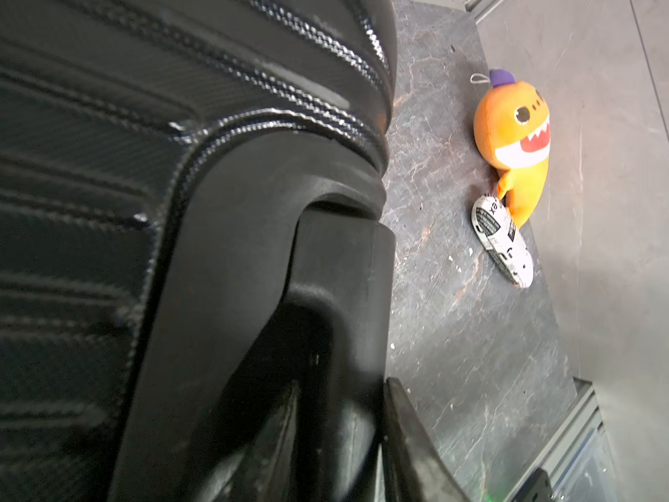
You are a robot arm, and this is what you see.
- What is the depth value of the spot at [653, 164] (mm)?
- About 400 millimetres
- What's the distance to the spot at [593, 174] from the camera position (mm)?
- About 455 millimetres
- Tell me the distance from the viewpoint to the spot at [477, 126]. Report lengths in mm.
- About 412 millimetres
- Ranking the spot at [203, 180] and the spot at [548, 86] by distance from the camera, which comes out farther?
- The spot at [548, 86]
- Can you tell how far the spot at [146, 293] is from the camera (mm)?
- About 61 millimetres
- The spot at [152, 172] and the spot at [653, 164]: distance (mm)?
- About 623 millimetres
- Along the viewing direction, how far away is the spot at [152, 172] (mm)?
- About 59 millimetres
